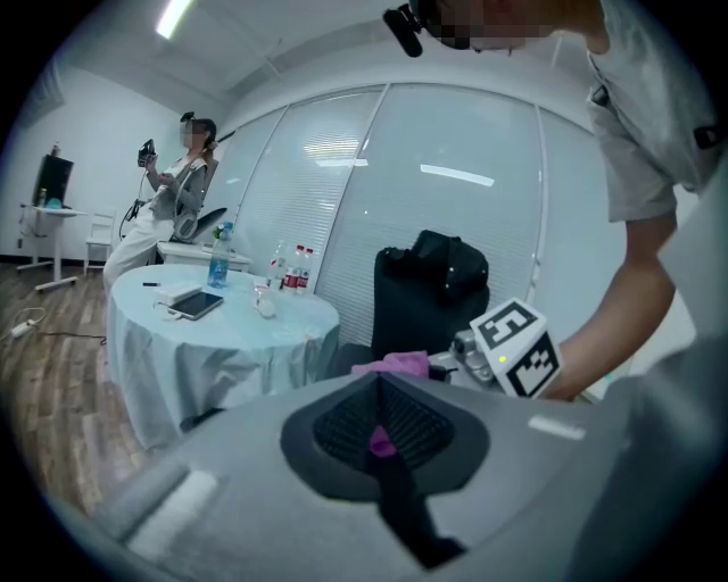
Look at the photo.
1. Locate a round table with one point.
<228, 330>
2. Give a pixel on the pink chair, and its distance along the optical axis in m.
I can't see the pink chair here.
